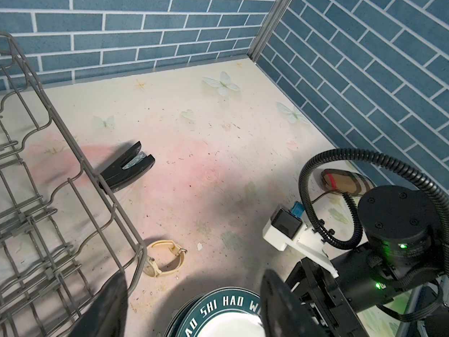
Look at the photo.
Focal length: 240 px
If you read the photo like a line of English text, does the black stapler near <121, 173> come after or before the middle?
before
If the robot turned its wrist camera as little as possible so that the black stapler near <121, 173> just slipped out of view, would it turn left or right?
right
